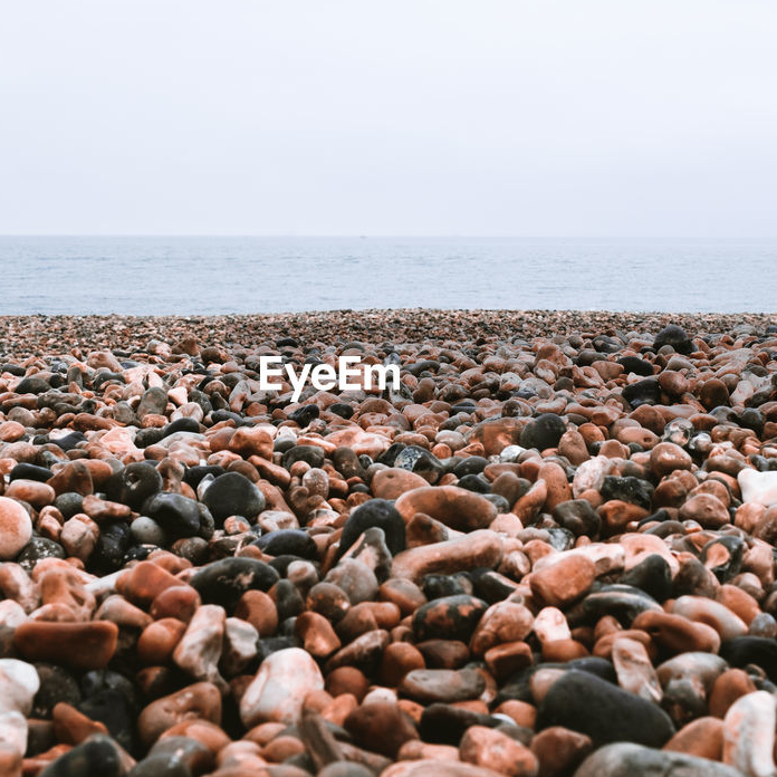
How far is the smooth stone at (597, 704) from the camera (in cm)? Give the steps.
Edge pixels: (545, 694), (673, 733)
Real size ~ 6.6 cm
Apparent size = sqrt((673 - 545)**2 + (733 - 694)**2) = 134 px
Focal length ~ 1120 px
Distance from the camera = focal length * real size / apparent size = 1120 * 6.6 / 134 = 55.2 cm
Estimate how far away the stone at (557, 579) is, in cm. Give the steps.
Edge pixels: (527, 578), (595, 578)
Real size ~ 4.1 cm
Apparent size = 595 - 527 = 68 px
Distance from the camera = focal length * real size / apparent size = 1120 * 4.1 / 68 = 67.5 cm
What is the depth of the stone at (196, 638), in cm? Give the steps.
Edge pixels: (209, 604), (192, 677)
Real size ~ 4.1 cm
Apparent size = sqrt((209 - 192)**2 + (677 - 604)**2) = 75 px
Distance from the camera = focal length * real size / apparent size = 1120 * 4.1 / 75 = 61.2 cm
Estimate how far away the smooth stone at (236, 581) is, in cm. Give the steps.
Edge pixels: (202, 602), (269, 566)
Real size ~ 4.6 cm
Apparent size = sqrt((269 - 202)**2 + (602 - 566)**2) = 76 px
Distance from the camera = focal length * real size / apparent size = 1120 * 4.6 / 76 = 67.8 cm
